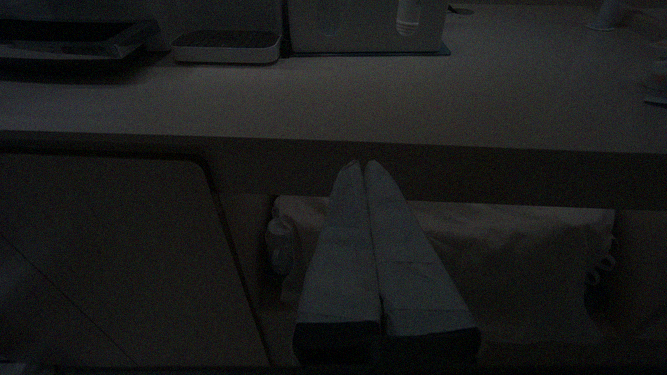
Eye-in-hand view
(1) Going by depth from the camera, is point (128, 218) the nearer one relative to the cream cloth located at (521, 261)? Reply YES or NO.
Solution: YES
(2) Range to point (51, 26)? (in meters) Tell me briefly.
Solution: The photo places point (51, 26) at a depth of 0.573 m.
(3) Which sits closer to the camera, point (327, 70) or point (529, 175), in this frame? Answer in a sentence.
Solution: Of point (327, 70) and point (529, 175), the camera is closer to point (529, 175).
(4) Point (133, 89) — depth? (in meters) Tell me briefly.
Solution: The depth of point (133, 89) is 0.525 m.
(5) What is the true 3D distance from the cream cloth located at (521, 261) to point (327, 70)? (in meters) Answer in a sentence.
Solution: A straight line from the cream cloth located at (521, 261) to point (327, 70) would be 0.558 m long.
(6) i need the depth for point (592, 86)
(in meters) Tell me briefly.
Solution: Point (592, 86) lies at roughly 0.537 m from the camera.
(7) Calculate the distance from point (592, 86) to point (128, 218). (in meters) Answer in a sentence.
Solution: A straight line from point (592, 86) to point (128, 218) would be 0.768 m long.
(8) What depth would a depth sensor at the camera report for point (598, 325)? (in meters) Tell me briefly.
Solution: From the lens, point (598, 325) is about 0.749 m away.
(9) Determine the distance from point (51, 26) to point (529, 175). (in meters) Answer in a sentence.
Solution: The vector from point (51, 26) to point (529, 175) has a length of 0.785 m.
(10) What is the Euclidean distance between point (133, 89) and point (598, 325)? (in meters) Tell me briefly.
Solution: The 3D distance between point (133, 89) and point (598, 325) comes to 1.037 m.
